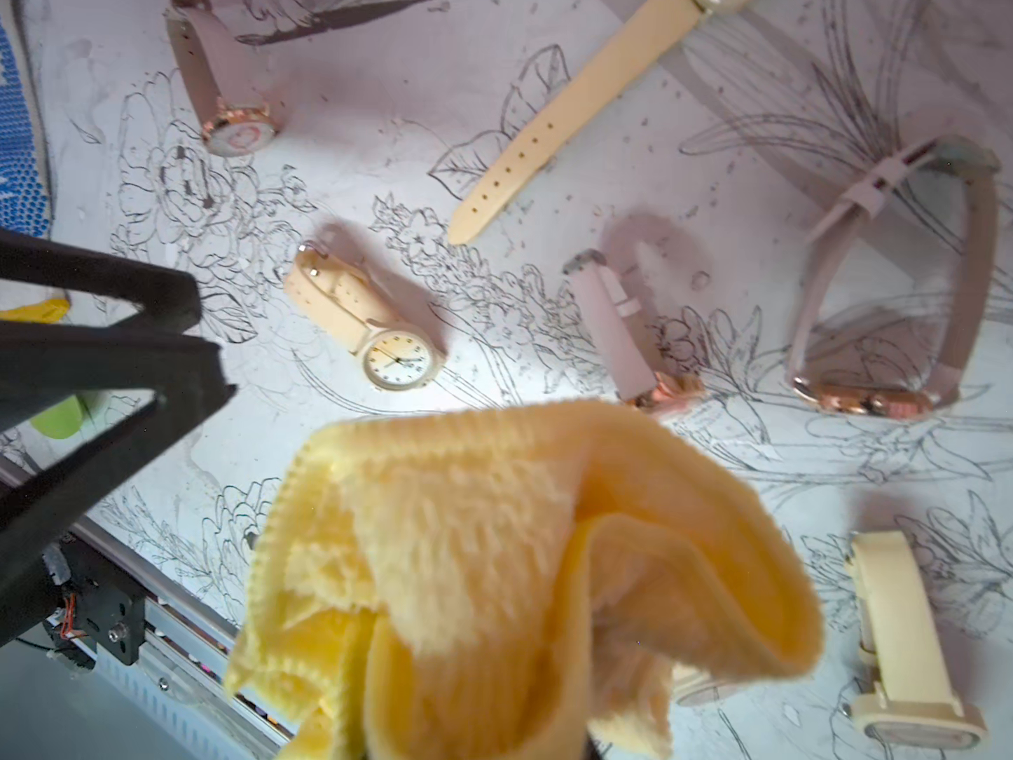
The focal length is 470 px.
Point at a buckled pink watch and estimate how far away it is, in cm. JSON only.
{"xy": [950, 155], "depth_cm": 12.8}
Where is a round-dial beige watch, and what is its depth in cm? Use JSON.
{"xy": [231, 108], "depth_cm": 19.6}
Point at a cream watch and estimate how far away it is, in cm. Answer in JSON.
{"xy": [399, 350], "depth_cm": 20.1}
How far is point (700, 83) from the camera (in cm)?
15.6
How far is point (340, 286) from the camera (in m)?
0.220
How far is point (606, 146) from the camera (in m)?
0.171
